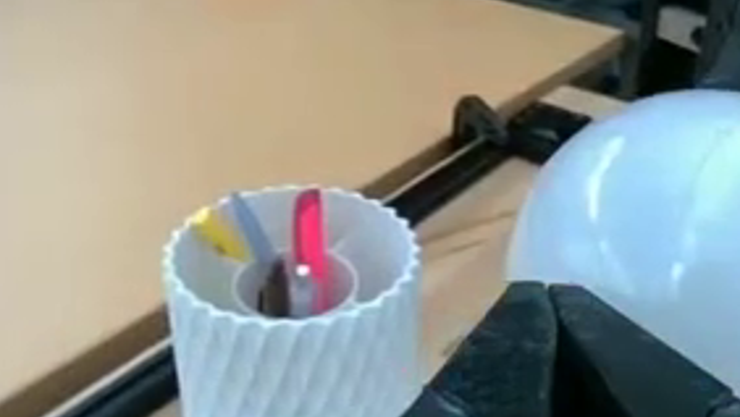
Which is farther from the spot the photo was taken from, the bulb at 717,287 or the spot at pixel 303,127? The spot at pixel 303,127 is more distant.
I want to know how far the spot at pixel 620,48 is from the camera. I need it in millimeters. Roughly 1060 mm from the viewpoint.
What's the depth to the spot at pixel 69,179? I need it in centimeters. Close to 70.8 cm.
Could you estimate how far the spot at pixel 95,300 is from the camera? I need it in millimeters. The depth is 573 mm.
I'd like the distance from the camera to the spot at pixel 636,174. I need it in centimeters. That's 12.0 cm.
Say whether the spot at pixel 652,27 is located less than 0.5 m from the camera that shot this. Yes
